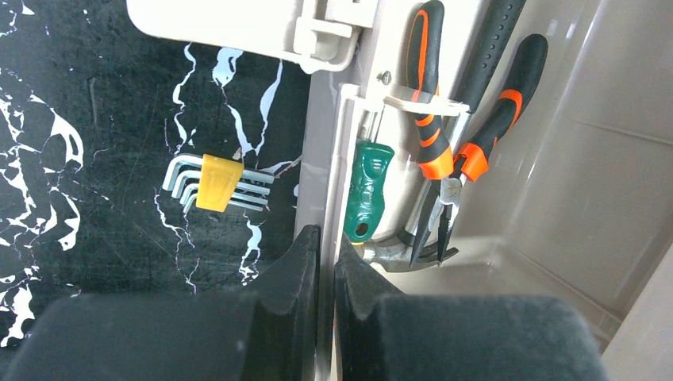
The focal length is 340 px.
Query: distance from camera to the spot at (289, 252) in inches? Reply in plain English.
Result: About 4.4 in.
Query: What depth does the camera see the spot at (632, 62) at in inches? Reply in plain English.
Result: Looks like 8.3 in.
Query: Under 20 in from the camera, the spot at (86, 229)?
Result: yes
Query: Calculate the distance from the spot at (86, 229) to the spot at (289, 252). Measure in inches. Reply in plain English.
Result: Roughly 6.0 in in a straight line.
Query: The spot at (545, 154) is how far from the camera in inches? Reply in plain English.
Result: It's about 10.3 in away.
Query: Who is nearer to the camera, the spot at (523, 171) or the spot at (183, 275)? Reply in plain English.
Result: That would be the spot at (183, 275).
